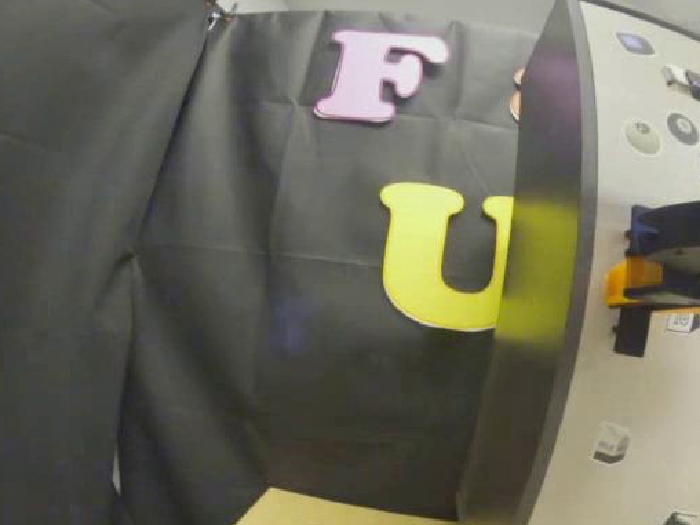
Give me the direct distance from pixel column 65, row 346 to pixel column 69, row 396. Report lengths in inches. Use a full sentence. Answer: distance from pixel column 65, row 346 to pixel column 69, row 396 is roughly 4.2 inches
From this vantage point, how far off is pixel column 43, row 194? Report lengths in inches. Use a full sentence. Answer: In camera coordinates, pixel column 43, row 194 has a depth of 24.8 inches.
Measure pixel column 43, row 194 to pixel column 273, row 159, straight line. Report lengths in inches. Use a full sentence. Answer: Going straight from pixel column 43, row 194 to pixel column 273, row 159 covers 19.0 inches.
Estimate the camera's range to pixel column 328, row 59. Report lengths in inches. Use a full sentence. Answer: From the lens, pixel column 328, row 59 is about 38.9 inches away.
